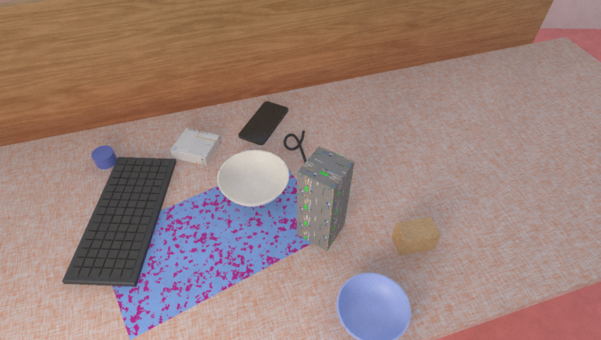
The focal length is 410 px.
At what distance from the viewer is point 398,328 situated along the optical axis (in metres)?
0.669

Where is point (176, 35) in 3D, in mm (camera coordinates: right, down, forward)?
(-307, -333, 1010)

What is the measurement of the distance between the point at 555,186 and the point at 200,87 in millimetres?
912

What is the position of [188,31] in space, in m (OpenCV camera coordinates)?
(-0.277, -0.343, 1.013)

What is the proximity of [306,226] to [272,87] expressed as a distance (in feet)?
1.923

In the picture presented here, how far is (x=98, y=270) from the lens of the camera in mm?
732

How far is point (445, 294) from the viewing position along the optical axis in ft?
2.383

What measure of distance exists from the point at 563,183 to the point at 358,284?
53.5 cm

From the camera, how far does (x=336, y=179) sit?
0.650 metres

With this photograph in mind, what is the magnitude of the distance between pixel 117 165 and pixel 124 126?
0.484 feet

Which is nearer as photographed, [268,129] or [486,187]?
[486,187]

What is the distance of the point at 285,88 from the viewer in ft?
4.064

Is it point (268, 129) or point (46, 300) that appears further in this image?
point (268, 129)

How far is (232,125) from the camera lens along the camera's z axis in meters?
1.011

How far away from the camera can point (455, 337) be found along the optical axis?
4.960ft

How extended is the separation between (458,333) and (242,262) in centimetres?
111.7

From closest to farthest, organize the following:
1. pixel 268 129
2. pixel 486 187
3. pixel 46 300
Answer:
1. pixel 46 300
2. pixel 486 187
3. pixel 268 129

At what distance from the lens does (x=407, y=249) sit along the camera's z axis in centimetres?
76.2

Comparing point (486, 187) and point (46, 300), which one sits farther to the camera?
point (486, 187)

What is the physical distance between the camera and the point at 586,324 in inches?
60.95

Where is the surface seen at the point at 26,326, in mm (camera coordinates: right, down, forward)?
(-458, 261, 684)

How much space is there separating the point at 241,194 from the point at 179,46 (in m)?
0.441

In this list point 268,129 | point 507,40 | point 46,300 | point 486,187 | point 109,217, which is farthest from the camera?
point 507,40
